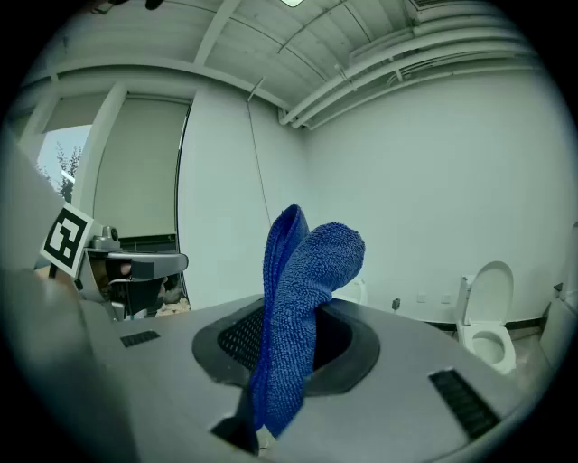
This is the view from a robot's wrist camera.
need distance the surface at 236,178 to the surface at 172,167
No need to be exact. Answer in a sentence. The direct distance between the surface at 236,178 and the surface at 172,167 works out to 0.61 metres.
Where in the image do you see the cloth, and how far from the camera (in metres)? If it isn't there, say "null". 299,316, 0.07 metres
How far off is the surface at 242,119 from whoever took this picture? No need to be exact. Answer in a sentence. The range from the camera to the surface at 242,119 is 1.25 metres.
